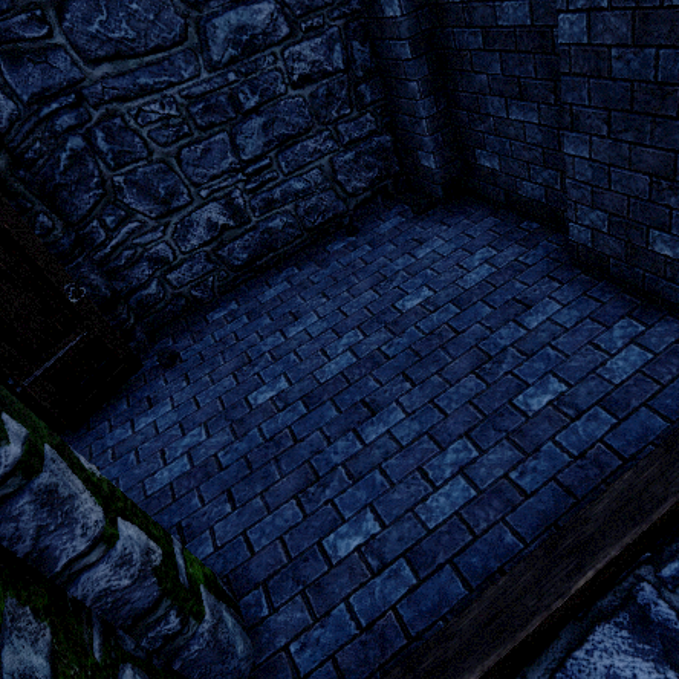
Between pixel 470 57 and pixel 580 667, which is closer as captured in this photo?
pixel 580 667

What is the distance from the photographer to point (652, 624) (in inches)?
97.0

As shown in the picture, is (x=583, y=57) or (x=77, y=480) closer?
(x=77, y=480)

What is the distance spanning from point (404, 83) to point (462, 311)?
241 centimetres

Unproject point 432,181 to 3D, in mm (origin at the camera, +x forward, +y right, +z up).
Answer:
(5245, 1032, 1766)

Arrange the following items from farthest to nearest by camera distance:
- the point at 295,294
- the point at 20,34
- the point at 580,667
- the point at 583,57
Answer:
1. the point at 295,294
2. the point at 20,34
3. the point at 583,57
4. the point at 580,667

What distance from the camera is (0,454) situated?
5.47 ft

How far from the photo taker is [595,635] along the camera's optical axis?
2517 millimetres

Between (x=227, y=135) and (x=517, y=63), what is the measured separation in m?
2.69

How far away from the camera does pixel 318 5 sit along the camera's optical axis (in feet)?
14.4

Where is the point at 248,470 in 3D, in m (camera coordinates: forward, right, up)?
(3.62, -0.64, -0.91)

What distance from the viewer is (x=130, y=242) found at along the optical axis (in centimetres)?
476

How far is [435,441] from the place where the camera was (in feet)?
10.7

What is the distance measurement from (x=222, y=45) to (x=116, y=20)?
0.84 metres

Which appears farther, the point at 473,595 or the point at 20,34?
the point at 20,34

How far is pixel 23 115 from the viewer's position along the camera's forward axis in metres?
3.90

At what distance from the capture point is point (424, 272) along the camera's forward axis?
180 inches

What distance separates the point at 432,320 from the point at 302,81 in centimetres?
272

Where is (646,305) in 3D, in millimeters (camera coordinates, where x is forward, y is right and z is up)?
(3438, 2234, 258)

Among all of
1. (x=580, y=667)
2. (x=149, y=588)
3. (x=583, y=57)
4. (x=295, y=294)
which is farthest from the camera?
(x=295, y=294)

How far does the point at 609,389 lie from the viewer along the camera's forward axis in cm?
308

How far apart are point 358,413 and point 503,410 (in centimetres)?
103

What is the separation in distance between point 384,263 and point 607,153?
232 cm
